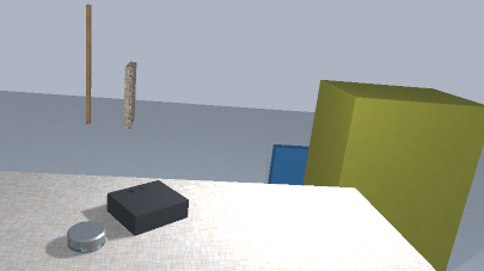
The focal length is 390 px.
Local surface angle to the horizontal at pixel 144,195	1°
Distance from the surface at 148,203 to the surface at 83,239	19.4 cm
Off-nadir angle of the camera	73°
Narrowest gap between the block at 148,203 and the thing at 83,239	6.3 cm
